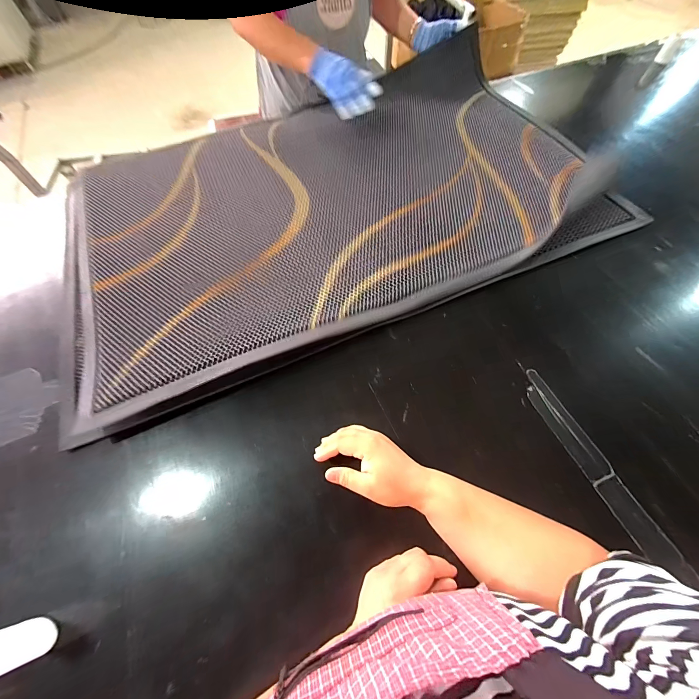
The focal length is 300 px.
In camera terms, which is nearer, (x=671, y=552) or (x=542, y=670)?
(x=542, y=670)

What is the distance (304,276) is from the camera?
57.0 centimetres

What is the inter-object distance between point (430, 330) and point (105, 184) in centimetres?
85.5

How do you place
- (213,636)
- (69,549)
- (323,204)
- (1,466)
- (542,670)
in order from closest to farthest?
(542,670) → (213,636) → (69,549) → (1,466) → (323,204)

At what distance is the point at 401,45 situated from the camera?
0.918 meters

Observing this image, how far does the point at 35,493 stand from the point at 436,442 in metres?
0.565

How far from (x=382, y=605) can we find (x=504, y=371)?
0.376 metres

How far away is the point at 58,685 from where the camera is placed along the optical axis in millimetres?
326

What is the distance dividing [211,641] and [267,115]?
126.5 centimetres

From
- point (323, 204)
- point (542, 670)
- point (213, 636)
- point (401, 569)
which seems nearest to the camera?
point (542, 670)

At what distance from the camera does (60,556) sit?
38.2 cm

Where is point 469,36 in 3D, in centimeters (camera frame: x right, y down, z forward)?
(35.1, -91.3, 86.4)

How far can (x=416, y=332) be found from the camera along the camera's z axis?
0.529 metres

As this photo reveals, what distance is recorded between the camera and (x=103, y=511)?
0.405 m

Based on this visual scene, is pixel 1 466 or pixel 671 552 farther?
pixel 1 466

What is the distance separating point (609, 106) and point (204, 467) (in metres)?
1.896

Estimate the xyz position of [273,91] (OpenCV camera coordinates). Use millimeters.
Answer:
(-232, -786, 904)

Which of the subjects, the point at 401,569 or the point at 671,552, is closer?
the point at 401,569

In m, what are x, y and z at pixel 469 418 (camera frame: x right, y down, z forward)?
(0.186, 0.107, 0.460)

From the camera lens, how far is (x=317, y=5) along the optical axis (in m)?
0.739

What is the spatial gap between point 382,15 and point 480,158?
581 mm

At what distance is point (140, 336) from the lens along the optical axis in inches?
19.84

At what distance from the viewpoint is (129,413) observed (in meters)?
0.437
